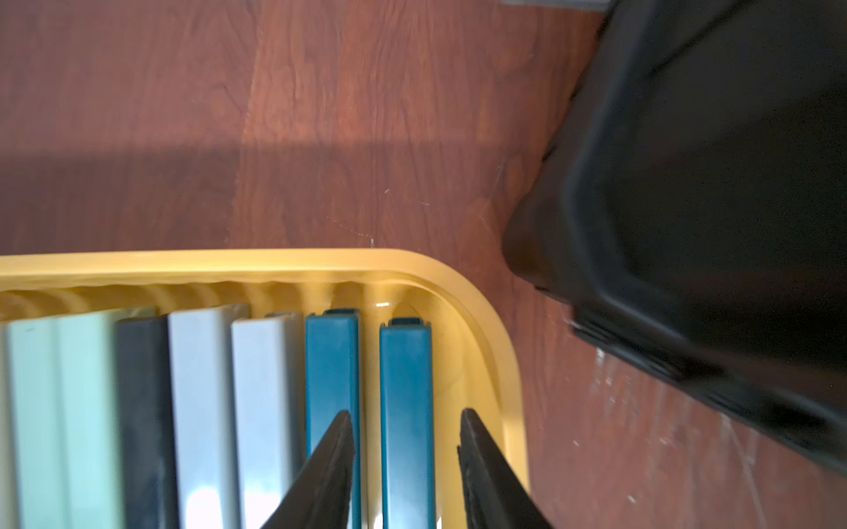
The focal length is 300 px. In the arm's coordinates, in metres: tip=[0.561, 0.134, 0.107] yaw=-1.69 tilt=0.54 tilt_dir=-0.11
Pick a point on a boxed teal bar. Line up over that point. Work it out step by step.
Boxed teal bar: pixel (407, 337)
Where the gripper would land: (413, 377)
Offset right in the picture ≈ -0.003 m
Offset up in the picture ≈ 0.019 m
Picture right, in the arm's axes = (cos(yaw), sin(yaw)) = (cos(-1.69), sin(-1.69)) = (-0.119, -0.993)
Picture up, in the arm's axes = (-sin(yaw), cos(yaw)) = (0.993, -0.119)
Move = offset right · picture right + offset up · picture up = -0.003 · (-0.119, -0.993) + 0.019 · (0.993, -0.119) = (0.019, 0.001) m
Target = tip + move = (0.561, 0.134) + (0.019, 0.001) = (0.580, 0.135) m
Distance to move = √(0.019² + 0.001²) = 0.019 m
Lined up before moving (within 0.02 m)? 0.019 < 0.02, so yes
